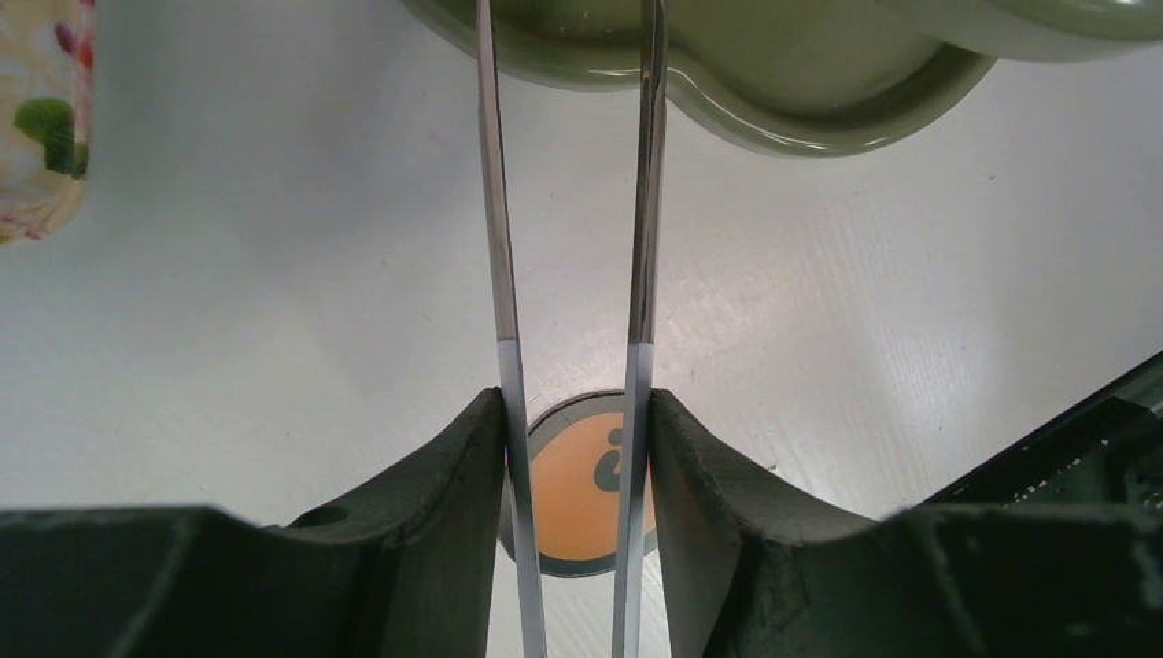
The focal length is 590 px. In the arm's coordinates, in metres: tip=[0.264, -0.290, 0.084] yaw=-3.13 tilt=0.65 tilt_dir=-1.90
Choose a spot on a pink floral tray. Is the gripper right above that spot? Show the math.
Pink floral tray: at (30, 144)
Going straight down, the gripper lands at: (530, 326)
Gap right in the picture ≈ -0.140 m
Gap up in the picture ≈ 0.065 m
Picture right, in the arm's axes = (cos(yaw), sin(yaw)) = (cos(-3.13), sin(-3.13)) = (-1.000, -0.012)
Picture up, in the arm's axes = (-sin(yaw), cos(yaw)) = (0.012, -1.000)
Move = gap right × picture right + gap up × picture up = -0.140 × (-1.000, -0.012) + 0.065 × (0.012, -1.000) = (0.141, -0.063) m
New position = tip + move = (0.264, -0.290) + (0.141, -0.063) = (0.405, -0.353) m
Length of the move = √(0.141² + (-0.063)²) = 0.154 m
Lined up (within 0.02 m)? 0.154 ≥ 0.02, so no
